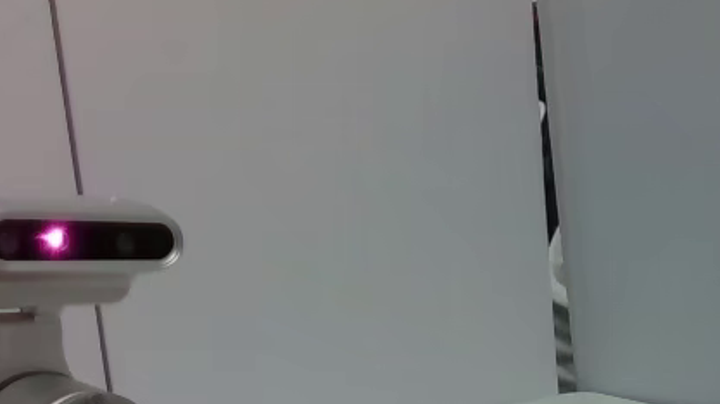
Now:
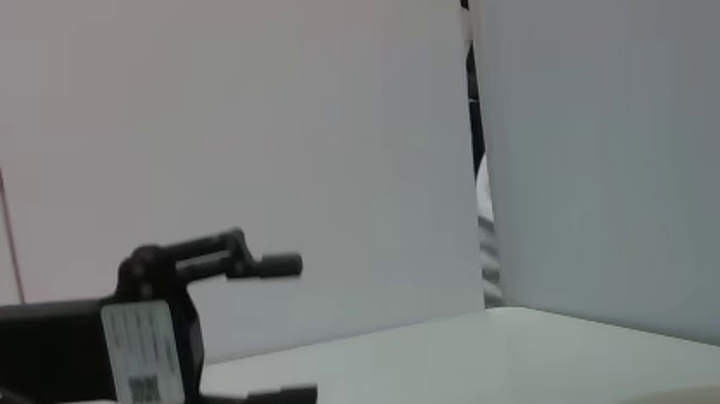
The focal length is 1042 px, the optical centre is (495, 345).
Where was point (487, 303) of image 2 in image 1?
[561, 387]
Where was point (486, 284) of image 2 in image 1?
[559, 368]
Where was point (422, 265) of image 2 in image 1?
[497, 350]
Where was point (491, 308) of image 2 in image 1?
[565, 393]
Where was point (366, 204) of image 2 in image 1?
[444, 290]
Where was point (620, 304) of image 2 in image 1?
[700, 391]
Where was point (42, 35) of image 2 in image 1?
[138, 129]
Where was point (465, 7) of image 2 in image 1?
[542, 99]
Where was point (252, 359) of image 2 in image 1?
out of view
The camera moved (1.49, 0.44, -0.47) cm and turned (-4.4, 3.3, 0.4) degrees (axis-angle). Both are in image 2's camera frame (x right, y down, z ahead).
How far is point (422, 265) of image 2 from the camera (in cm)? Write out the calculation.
Match in image 1: (497, 350)
Lens distortion: small
With the camera's turn undone = (497, 350) rotated by (4.4, -3.3, -0.4) degrees = (437, 270)
Shift in x = 437 − 422 = 15 px
Pixels from centre = 437 − 495 = -58 px
Depth = (focal length × move right − pixels from centre × move ahead) / shift = (1042 × 1.49 − (-58) × (-0.47)) / 15 = (1552.58 − 27.26) / 15 = 1525.32 / 15 = 101.7 cm
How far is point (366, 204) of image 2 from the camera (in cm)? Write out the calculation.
Match in image 1: (444, 290)
Lens distortion: small
With the camera's turn undone = (444, 290) rotated by (4.4, -3.3, -0.4) degrees = (382, 209)
Shift in x = 382 − 366 = 16 px
Pixels from centre = 382 − 495 = -113 px
Depth = (focal length × move right − pixels from centre × move ahead) / shift = (1042 × 1.49 − (-113) × (-0.47)) / 16 = (1552.58 − 53.11) / 16 = 1499.47 / 16 = 93.7 cm
